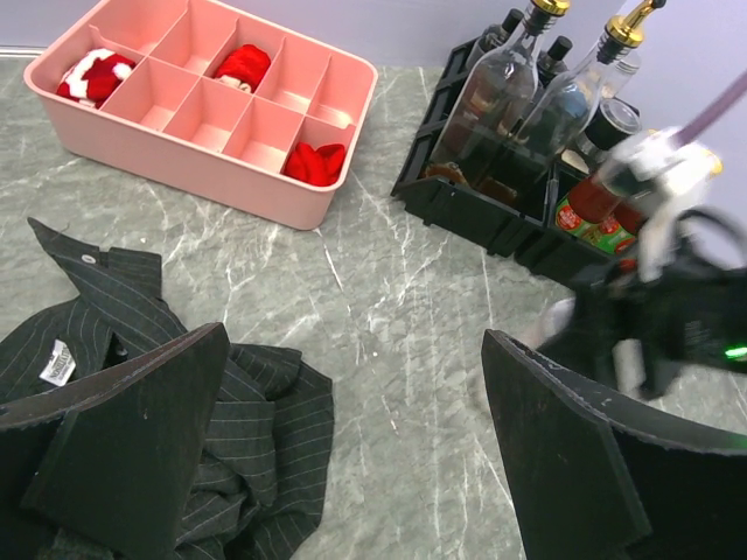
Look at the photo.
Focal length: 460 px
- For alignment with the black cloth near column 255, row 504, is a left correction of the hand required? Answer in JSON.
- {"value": true}
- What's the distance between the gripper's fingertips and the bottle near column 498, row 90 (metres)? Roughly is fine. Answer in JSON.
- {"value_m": 0.39}
